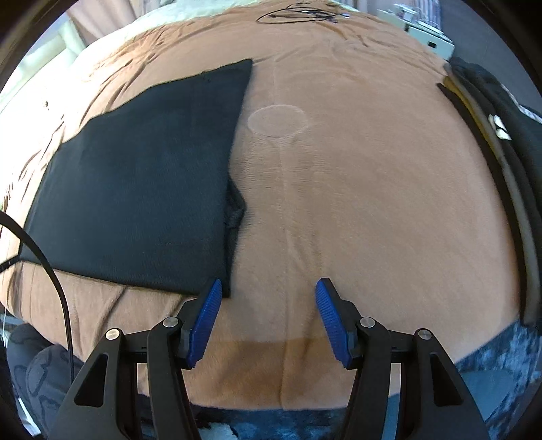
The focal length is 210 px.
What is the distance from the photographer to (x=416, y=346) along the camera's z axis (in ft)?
0.178

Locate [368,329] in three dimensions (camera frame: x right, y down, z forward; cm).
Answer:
(3.6, 3.6, 6.6)

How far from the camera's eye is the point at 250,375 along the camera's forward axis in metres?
0.118

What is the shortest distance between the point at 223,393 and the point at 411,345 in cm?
12.2

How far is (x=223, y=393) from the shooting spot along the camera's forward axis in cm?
11.4

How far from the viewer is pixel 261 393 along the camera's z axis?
0.112 m

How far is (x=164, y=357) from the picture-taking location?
53 millimetres

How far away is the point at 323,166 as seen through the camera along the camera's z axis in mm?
157

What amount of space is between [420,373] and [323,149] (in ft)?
0.532

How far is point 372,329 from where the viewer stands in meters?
0.066

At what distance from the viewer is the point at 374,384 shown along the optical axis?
0.042 meters

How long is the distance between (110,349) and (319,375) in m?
0.118

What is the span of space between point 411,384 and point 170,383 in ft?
0.240

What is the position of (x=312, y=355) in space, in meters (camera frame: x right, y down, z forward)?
(0.027, 0.078, 0.117)

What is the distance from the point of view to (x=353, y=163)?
15.4cm

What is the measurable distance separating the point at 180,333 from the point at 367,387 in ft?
0.210

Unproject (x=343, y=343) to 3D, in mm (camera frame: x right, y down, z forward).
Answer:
(27, 41, 66)
